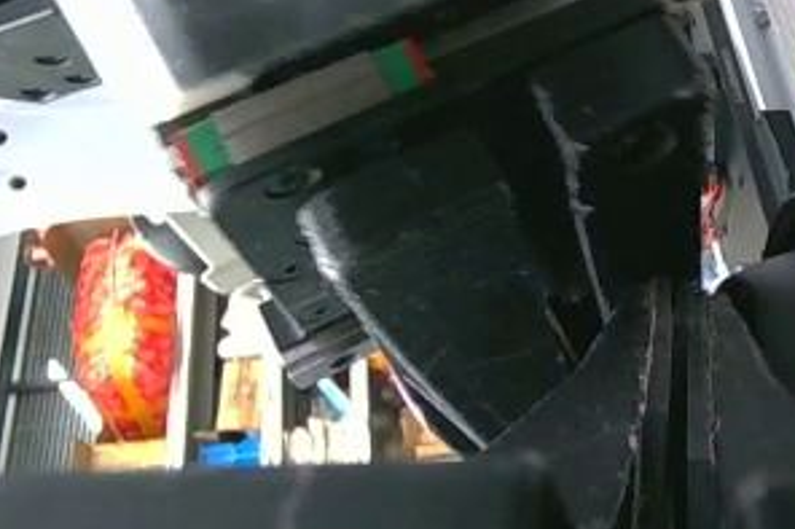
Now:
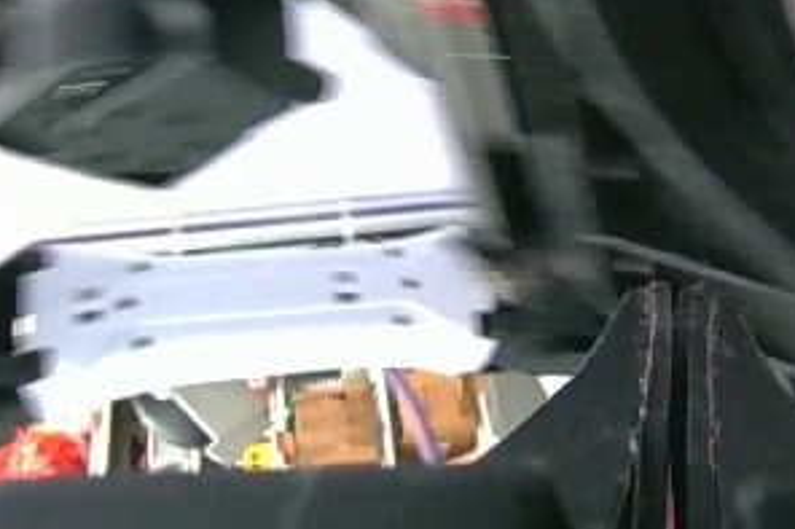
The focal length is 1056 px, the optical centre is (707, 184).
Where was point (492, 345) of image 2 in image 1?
hidden
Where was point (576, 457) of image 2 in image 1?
on the gripper
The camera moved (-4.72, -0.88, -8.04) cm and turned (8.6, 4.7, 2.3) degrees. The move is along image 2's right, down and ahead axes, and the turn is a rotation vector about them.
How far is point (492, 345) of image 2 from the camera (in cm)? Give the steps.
Same point in image 1: hidden, so can't triangulate
Estimated depth ≈ 50.0 cm
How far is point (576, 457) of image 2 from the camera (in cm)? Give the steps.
Same point in image 1: it moves with the camera, so can't triangulate
Estimated depth ≈ 8.4 cm
